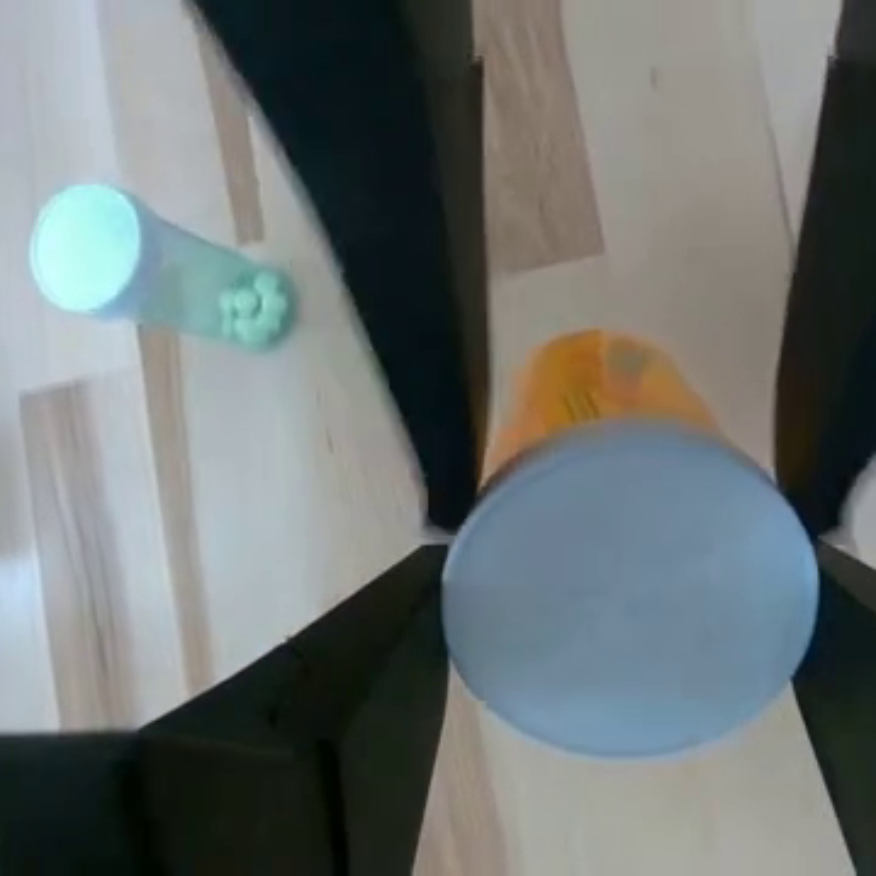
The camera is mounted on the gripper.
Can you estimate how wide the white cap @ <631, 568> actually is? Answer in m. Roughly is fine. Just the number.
0.04

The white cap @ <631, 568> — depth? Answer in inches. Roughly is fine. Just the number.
4

